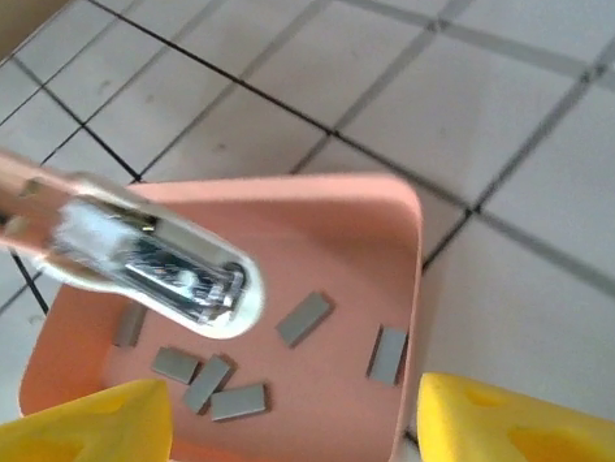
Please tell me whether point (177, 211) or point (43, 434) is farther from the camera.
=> Point (177, 211)
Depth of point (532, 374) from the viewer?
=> Approximately 210 mm
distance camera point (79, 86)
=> Approximately 442 mm
